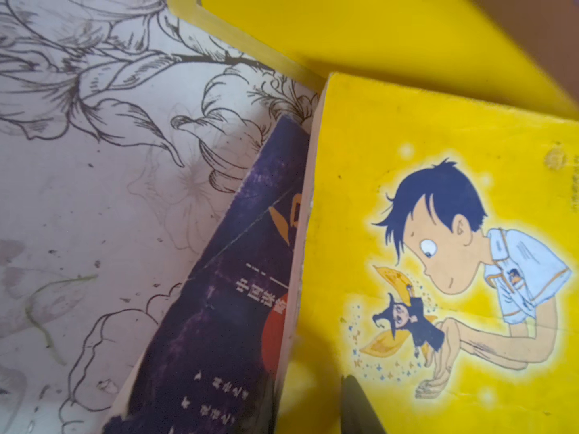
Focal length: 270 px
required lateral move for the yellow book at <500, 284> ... right
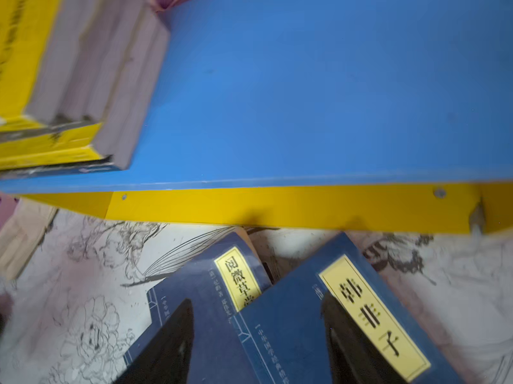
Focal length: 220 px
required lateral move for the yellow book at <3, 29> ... left
